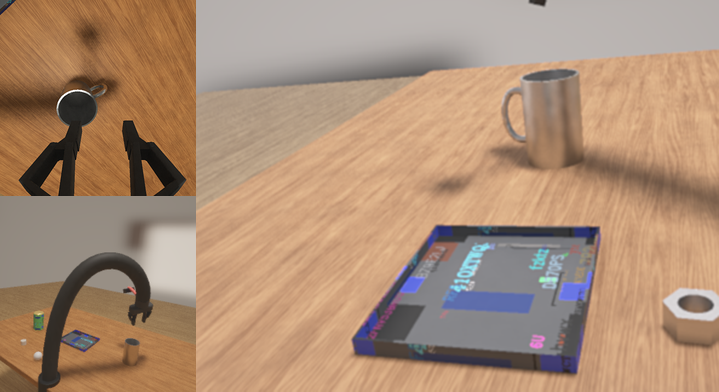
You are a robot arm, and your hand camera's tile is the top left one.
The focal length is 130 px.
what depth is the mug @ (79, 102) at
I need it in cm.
The mug @ (79, 102) sits about 35.7 centimeters away.
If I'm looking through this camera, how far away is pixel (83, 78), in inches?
The depth is 13.6 inches.
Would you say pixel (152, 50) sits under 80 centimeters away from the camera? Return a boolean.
true
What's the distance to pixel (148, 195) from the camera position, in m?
I'd estimate 0.513 meters.
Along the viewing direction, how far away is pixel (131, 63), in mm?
About 355 millimeters.
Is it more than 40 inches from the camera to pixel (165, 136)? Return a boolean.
false
